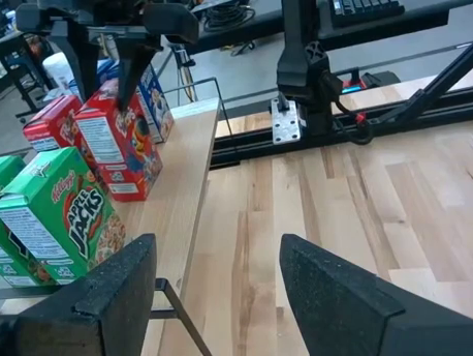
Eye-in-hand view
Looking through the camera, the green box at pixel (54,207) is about 257 mm away.
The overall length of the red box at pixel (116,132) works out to 133 mm.
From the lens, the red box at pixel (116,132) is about 354 mm away.
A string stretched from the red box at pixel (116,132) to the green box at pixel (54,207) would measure 124 mm.
